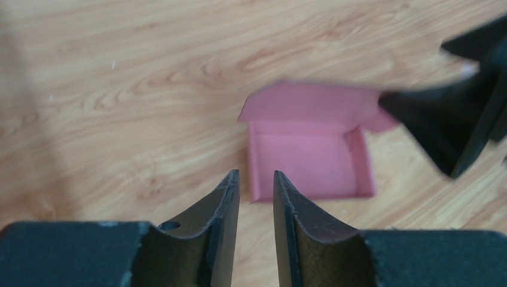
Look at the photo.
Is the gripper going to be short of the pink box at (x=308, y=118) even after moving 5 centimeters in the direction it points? Yes.
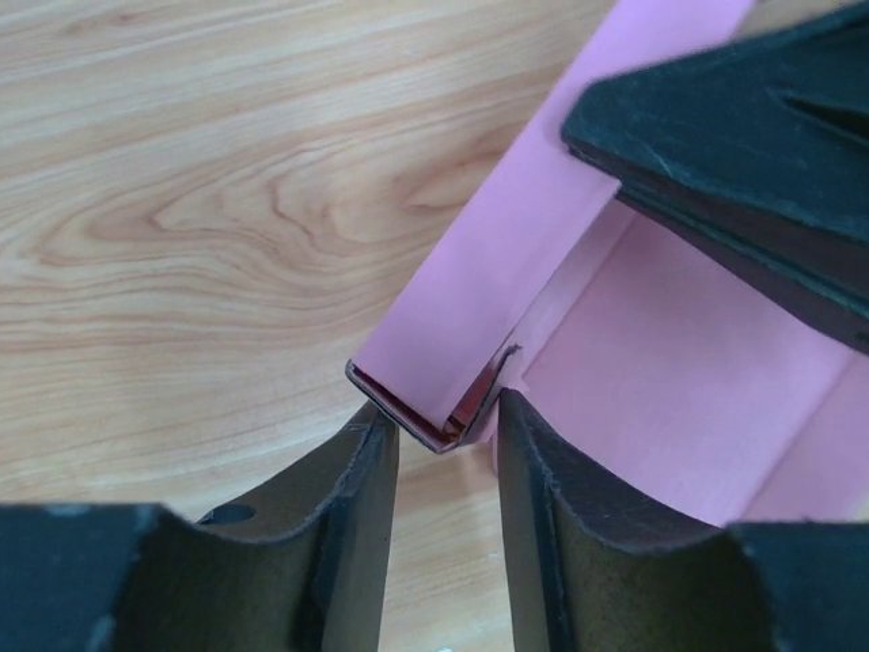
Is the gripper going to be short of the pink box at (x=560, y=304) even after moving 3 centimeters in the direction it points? Yes.
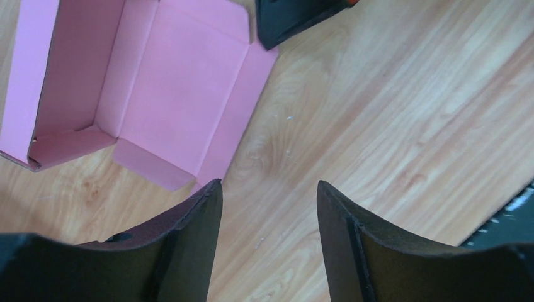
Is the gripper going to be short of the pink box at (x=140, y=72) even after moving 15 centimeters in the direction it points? No.
